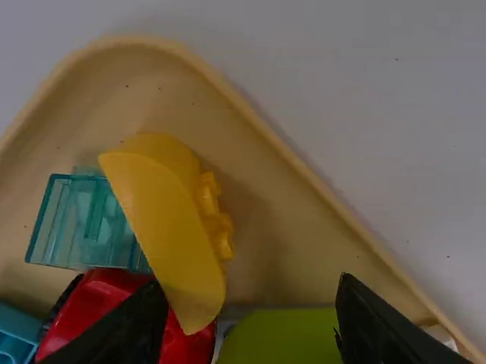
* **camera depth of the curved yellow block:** 3 inches
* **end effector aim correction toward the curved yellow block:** Left: 1 inch, then up: 1 inch
